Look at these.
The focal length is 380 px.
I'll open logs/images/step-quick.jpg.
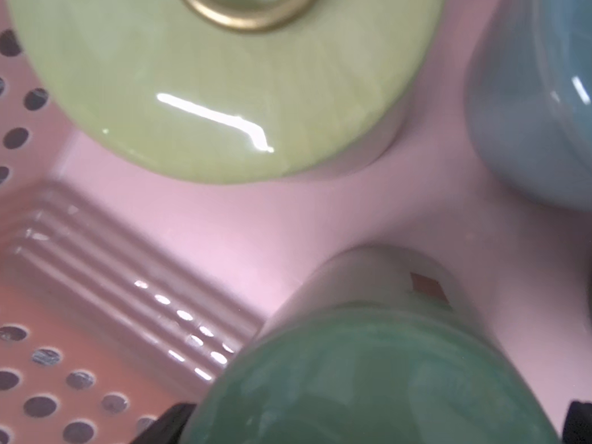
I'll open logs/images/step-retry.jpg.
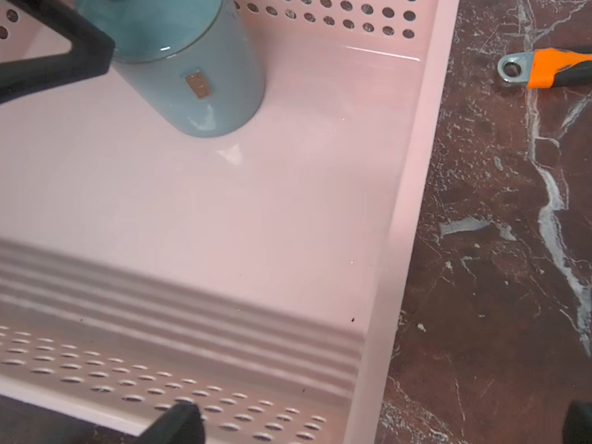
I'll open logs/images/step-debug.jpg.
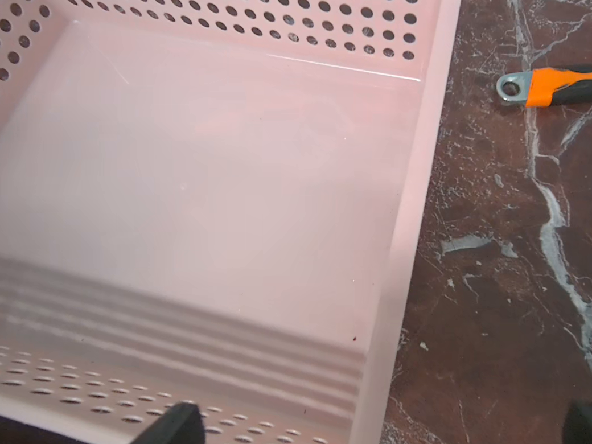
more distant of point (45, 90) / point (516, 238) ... point (45, 90)
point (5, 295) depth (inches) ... 11.9
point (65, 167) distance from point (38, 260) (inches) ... 2.6
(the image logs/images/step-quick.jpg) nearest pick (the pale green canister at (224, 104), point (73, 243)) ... pale green canister at (224, 104)
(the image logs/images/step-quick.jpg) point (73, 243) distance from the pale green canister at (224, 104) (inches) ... 5.7
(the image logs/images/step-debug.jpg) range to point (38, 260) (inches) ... 12.1
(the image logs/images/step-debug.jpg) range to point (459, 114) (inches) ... 10.5
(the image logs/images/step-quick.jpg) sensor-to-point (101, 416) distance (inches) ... 6.1
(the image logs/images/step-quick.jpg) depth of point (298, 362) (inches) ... 2.8
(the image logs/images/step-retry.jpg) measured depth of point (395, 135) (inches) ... 10.3
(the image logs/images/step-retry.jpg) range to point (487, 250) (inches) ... 9.0
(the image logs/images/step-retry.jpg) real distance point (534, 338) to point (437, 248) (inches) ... 3.0
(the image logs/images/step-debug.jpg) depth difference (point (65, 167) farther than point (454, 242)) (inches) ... 3.4
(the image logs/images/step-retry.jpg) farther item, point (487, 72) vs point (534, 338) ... point (487, 72)
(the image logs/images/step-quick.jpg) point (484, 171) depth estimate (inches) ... 5.4
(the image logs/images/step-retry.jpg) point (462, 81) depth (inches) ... 10.4
